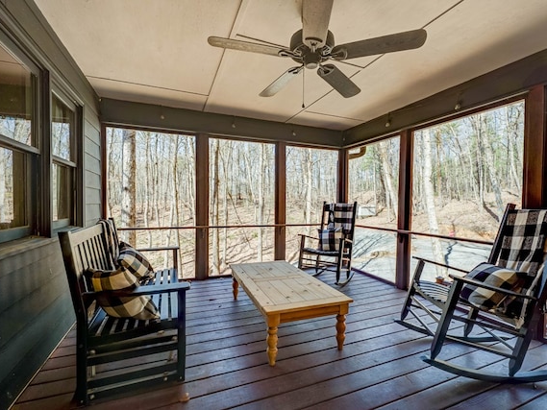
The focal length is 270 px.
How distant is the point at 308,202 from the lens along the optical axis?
516cm

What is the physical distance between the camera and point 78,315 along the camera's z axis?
4.91 ft

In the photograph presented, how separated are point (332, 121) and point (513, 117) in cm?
224

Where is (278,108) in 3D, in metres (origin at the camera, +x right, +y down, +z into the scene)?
(0.07, -1.35, 3.73)

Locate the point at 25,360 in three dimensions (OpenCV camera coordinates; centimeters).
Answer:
(-152, 96, 166)

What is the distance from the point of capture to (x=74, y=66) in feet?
8.23

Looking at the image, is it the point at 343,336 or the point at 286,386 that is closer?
the point at 286,386

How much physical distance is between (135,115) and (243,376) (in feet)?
10.9

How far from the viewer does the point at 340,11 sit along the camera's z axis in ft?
5.84

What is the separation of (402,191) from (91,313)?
3590mm

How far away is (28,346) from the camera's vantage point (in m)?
1.70

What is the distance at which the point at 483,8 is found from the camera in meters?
1.73

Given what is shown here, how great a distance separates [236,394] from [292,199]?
3.60 metres

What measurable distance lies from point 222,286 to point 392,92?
10.7 ft

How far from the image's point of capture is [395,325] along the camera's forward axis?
2530mm

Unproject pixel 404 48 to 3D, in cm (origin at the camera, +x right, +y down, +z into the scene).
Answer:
(82, -98, 164)

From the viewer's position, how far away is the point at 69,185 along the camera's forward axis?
2.63 m

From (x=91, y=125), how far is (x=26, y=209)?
5.00 ft

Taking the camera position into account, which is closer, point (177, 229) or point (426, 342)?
point (426, 342)

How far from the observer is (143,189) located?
13.5ft

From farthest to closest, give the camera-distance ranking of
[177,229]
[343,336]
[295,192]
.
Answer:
[295,192]
[177,229]
[343,336]

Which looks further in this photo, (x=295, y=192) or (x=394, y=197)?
(x=295, y=192)

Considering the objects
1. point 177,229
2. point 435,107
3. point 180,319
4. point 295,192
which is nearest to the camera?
point 180,319
